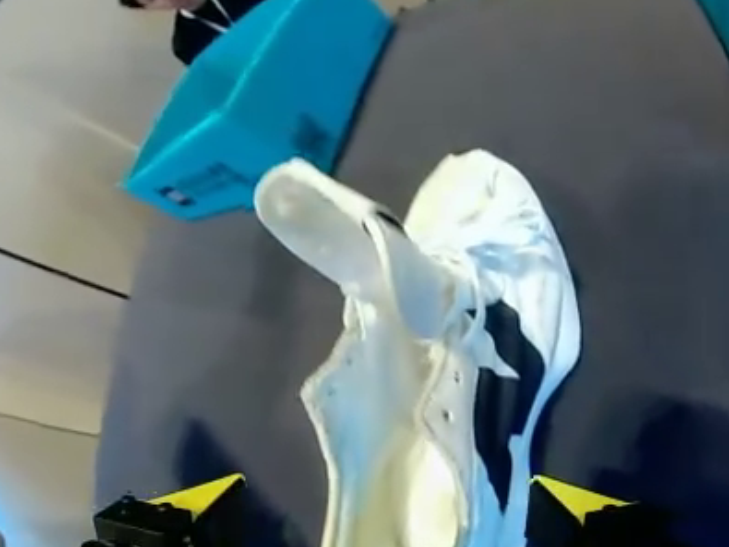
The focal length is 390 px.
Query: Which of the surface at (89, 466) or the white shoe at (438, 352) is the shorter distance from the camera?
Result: the white shoe at (438, 352)
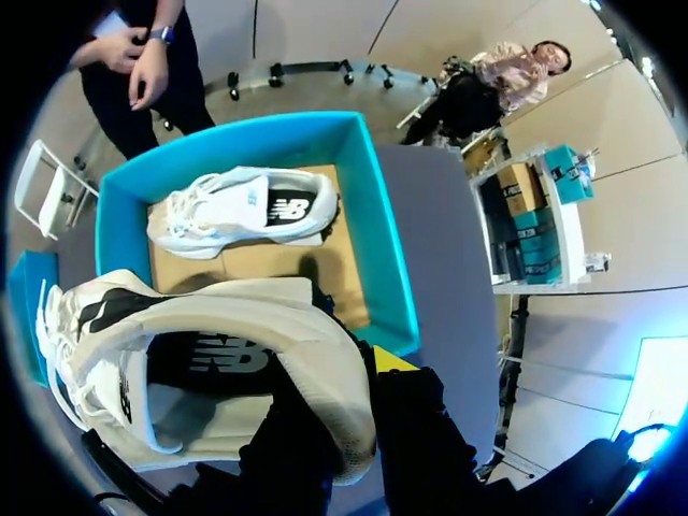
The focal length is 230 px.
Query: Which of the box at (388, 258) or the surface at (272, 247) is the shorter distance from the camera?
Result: the box at (388, 258)
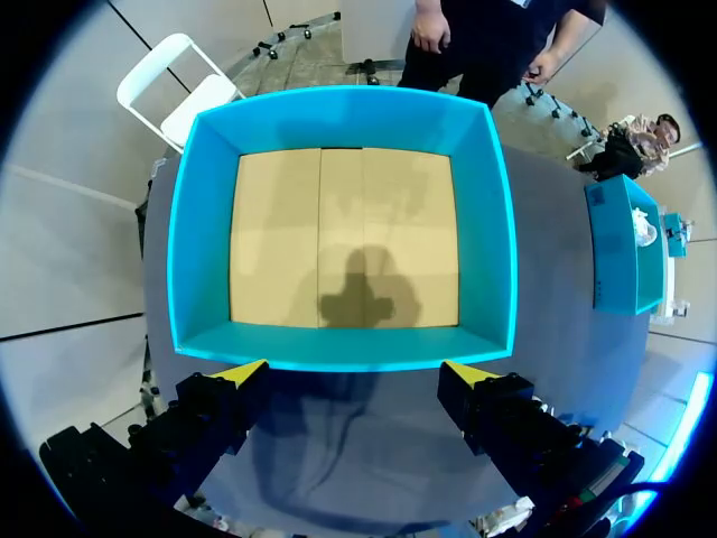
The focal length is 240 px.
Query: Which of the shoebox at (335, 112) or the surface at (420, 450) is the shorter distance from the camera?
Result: the shoebox at (335, 112)
